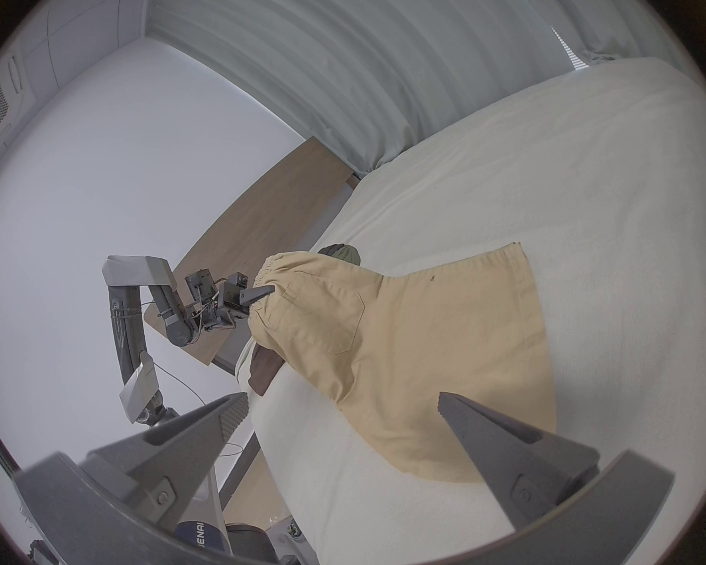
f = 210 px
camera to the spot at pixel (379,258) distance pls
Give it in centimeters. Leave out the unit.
49.6

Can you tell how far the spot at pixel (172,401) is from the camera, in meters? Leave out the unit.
0.685

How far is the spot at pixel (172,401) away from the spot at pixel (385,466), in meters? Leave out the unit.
1.099

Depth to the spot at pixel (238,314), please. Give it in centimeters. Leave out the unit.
34.8

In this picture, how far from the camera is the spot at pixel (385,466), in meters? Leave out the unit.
0.178

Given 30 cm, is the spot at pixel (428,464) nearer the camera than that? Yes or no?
Yes

